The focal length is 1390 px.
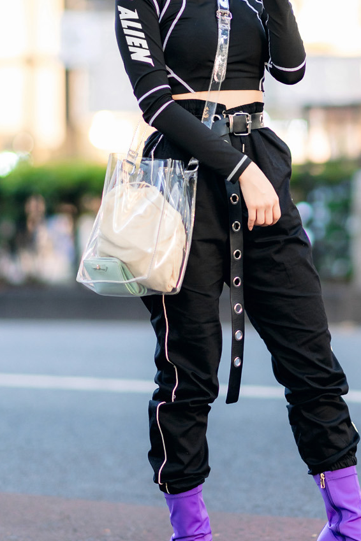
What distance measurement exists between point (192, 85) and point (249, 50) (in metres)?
0.17

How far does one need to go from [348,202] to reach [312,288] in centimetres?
882

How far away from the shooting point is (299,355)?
137 inches

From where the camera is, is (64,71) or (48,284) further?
(64,71)

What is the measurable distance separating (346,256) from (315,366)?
28.7 ft

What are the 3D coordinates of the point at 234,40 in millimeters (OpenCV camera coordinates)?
(136, -584, 3492)

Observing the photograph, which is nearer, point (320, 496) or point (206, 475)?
point (206, 475)

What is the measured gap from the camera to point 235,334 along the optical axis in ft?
11.6

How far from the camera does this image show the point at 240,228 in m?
3.48

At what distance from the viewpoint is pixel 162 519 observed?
16.1ft

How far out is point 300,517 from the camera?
485 centimetres

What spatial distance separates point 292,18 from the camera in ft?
11.6

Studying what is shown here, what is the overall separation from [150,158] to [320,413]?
30.6 inches

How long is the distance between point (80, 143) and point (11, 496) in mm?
29109

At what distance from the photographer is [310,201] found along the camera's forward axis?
40.7 feet

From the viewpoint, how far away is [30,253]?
1370 centimetres

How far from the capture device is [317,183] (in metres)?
12.4

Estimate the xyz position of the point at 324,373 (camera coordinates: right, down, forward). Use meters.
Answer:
(0.36, 0.26, 3.48)

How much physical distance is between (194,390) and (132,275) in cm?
35

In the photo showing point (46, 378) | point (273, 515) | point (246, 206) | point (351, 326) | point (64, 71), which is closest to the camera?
point (246, 206)

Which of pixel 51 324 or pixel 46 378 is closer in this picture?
pixel 46 378

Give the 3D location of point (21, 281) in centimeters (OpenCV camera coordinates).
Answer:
(-156, 10, 1369)

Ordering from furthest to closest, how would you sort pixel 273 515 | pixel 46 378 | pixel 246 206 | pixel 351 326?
1. pixel 351 326
2. pixel 46 378
3. pixel 273 515
4. pixel 246 206
